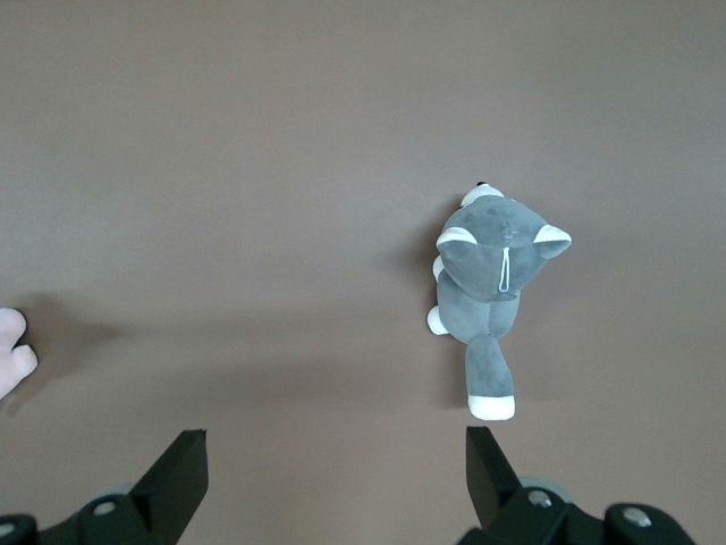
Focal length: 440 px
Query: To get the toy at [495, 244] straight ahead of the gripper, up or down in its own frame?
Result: Move the gripper up.
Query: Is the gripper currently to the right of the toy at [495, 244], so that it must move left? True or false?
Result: false
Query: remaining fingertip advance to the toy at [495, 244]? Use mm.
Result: Something like 296 millimeters.
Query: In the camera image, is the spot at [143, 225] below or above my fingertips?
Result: The spot at [143, 225] appears above the fingertips in the camera image.
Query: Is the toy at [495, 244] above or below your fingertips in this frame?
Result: In the frame, the toy at [495, 244] is above the fingertips.
